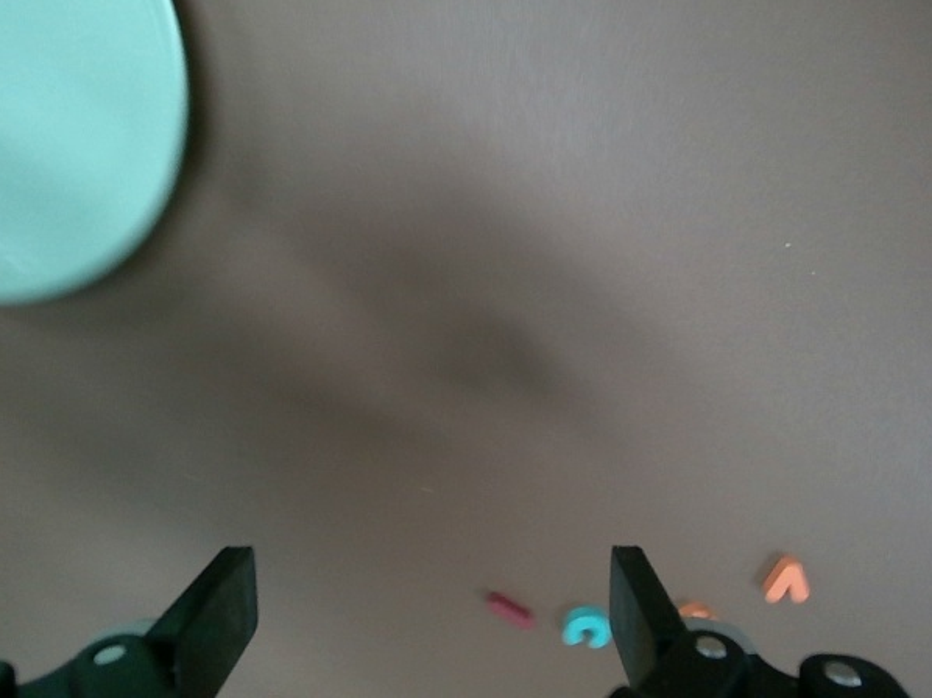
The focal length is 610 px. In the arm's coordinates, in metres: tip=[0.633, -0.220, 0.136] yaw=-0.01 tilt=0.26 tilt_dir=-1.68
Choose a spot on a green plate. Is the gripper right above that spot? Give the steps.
Green plate: pixel (78, 66)
Spot straight below the gripper: (457, 359)
Gap right in the image ~ -0.157 m
Gap up in the image ~ 0.137 m
Image right, in the arm's axes = (cos(yaw), sin(yaw)) = (cos(-0.01), sin(-0.01)) = (1.000, -0.010)
Image up, in the arm's axes = (-sin(yaw), cos(yaw)) = (0.010, 1.000)
Move = gap right * image right + gap up * image up = -0.157 * (1.000, -0.010) + 0.137 * (0.010, 1.000) = (-0.156, 0.139) m
New position = tip + move = (0.633, -0.220) + (-0.156, 0.139) = (0.477, -0.081) m
Length of the move = sqrt((-0.156)**2 + 0.139**2) = 0.209 m
Lined up (within 0.02 m)? 0.209 >= 0.02, so no
